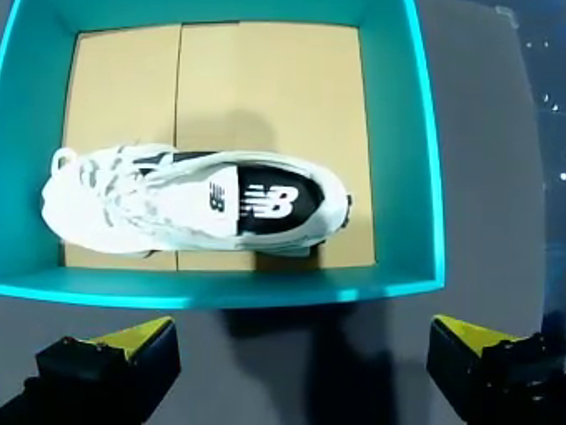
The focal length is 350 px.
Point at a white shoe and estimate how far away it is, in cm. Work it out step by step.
Location: (195, 200)
Edges: (197, 152), (197, 250)
Span in pixels = 250 - 152 = 98 px
True span: about 7.6 cm
Distance = focal length * true span / span in pixels = 350 * 7.6 / 98 = 27.1 cm
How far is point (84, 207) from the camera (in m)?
0.27
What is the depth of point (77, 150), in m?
0.34
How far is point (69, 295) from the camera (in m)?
0.20
